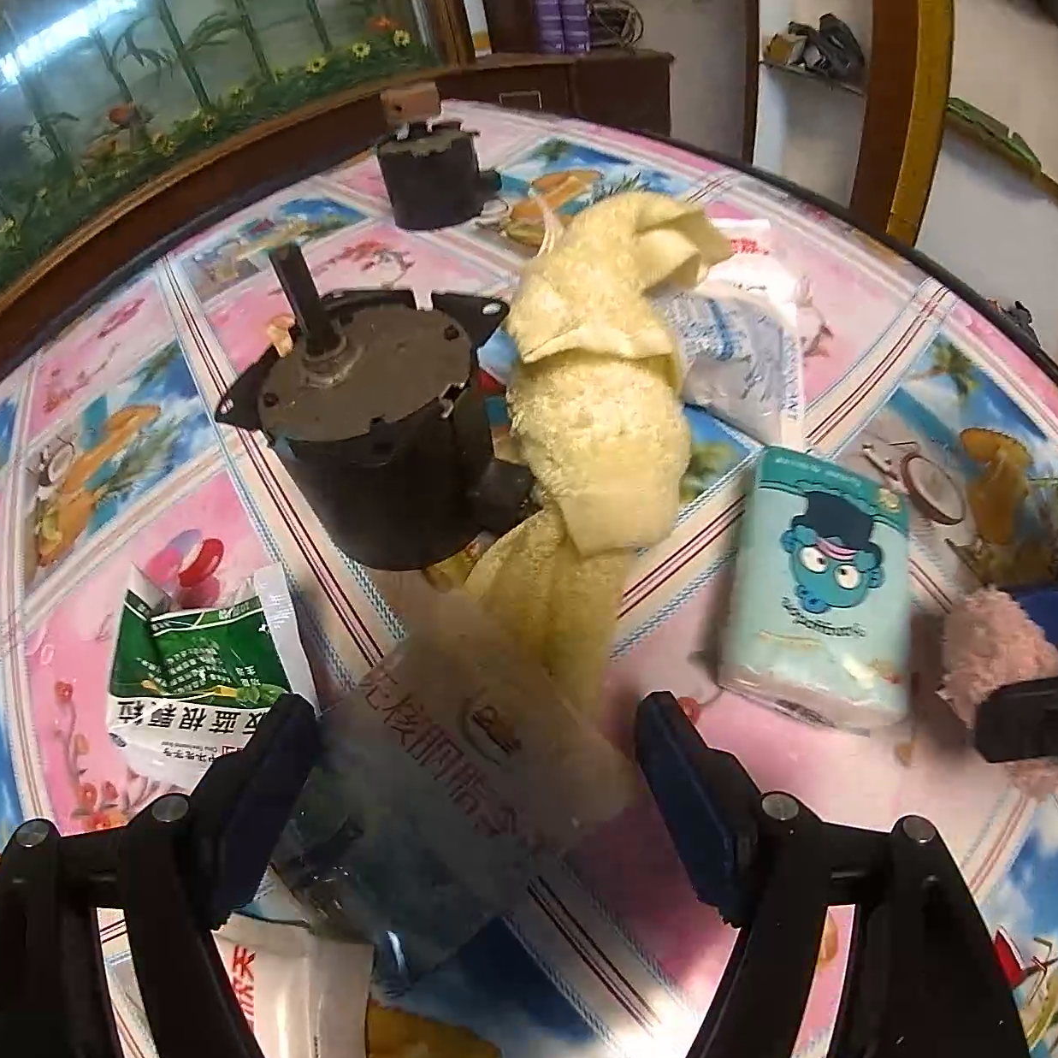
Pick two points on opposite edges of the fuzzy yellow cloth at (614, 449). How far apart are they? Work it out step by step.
Real size ≈ 4.7 cm
Edges: (511, 428), (686, 465)
Apparent size = √((686 − 511)² + (465 − 428)²) = 179 px
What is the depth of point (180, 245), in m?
0.36
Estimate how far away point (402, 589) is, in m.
0.15
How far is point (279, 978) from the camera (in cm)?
9.4
